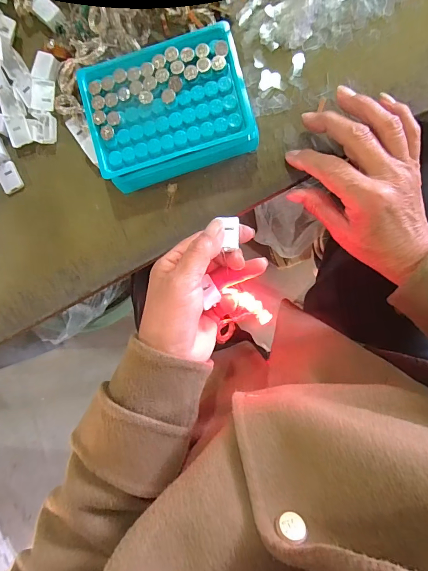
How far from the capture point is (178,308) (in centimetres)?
25.0

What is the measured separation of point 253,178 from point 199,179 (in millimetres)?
49

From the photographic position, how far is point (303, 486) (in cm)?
19.3

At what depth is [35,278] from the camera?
332mm

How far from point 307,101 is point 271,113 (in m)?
0.03

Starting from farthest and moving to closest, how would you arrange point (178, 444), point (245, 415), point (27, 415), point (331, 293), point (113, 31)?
point (27, 415), point (331, 293), point (113, 31), point (178, 444), point (245, 415)

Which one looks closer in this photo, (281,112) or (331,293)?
(281,112)

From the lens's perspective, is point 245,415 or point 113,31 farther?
point 113,31

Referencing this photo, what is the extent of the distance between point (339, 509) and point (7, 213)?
1.176ft

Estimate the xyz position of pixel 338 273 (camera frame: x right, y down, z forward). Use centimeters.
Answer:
(15.1, -1.5, 41.4)

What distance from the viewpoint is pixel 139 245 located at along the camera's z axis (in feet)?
1.04

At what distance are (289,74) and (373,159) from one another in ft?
0.37

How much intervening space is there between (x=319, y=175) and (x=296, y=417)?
185mm

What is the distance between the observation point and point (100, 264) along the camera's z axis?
32.2 cm

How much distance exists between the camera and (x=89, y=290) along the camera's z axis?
1.058 feet

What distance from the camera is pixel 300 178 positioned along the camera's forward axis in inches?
11.87

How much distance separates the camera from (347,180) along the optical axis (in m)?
0.26

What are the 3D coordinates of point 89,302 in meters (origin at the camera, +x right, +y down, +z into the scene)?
(-0.320, 0.042, 0.877)

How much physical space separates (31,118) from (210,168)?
174 mm

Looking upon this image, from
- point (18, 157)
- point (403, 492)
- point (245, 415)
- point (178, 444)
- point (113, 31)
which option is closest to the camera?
point (403, 492)

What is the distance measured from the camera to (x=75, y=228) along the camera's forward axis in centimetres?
32.4

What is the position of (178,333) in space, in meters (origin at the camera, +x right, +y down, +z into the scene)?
(-0.026, 0.035, 0.251)

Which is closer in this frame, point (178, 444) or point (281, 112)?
point (178, 444)
